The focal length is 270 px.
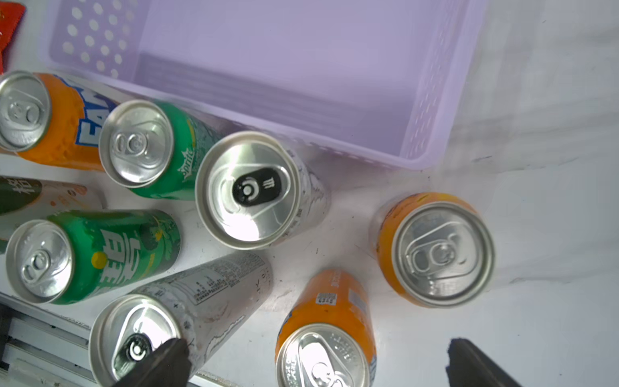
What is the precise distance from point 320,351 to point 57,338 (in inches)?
13.59

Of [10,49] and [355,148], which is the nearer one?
[355,148]

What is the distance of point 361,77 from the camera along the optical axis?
26.7cm

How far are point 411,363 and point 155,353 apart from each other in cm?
24.0

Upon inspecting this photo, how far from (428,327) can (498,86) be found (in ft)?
0.720

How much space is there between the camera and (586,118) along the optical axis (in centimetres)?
23.2

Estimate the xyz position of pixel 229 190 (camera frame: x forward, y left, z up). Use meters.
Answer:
(0.136, 0.040, 0.001)

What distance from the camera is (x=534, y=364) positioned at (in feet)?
0.754

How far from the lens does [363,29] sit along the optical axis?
27.0 cm

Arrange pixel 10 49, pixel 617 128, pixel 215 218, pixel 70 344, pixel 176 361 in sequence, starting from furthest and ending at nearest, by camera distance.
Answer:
pixel 10 49
pixel 70 344
pixel 617 128
pixel 215 218
pixel 176 361

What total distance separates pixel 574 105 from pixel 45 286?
1.455ft

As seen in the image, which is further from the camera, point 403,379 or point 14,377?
point 14,377

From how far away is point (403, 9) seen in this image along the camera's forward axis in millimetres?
265

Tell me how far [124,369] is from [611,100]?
1.331 ft

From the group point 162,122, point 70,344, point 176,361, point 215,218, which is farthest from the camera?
point 70,344

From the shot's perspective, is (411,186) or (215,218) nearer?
(215,218)

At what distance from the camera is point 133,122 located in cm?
18.6

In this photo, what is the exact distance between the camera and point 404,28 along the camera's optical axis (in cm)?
26.3

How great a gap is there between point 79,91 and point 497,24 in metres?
0.363

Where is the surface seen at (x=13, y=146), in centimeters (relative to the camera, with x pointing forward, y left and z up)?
(20.3, 21.4, 3.2)

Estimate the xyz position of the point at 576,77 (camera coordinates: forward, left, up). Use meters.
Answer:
(0.235, -0.239, 0.096)

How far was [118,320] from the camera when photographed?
0.145 m

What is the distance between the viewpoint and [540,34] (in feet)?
0.792
